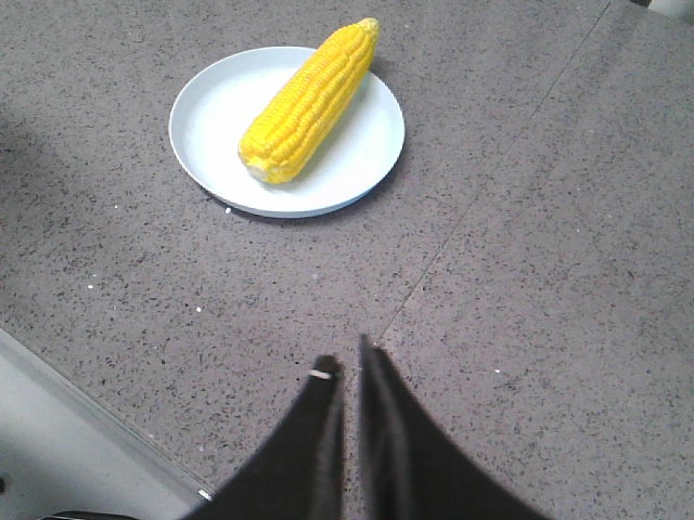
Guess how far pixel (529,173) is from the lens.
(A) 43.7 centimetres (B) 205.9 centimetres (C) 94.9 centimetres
(A)

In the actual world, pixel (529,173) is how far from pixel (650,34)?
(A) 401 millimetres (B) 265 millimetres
(B)

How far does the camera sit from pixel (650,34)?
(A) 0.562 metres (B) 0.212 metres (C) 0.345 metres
(A)

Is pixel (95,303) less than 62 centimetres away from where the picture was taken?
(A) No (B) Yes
(B)

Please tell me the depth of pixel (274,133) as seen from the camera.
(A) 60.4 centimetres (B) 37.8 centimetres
(B)

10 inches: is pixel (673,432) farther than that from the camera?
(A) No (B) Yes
(B)

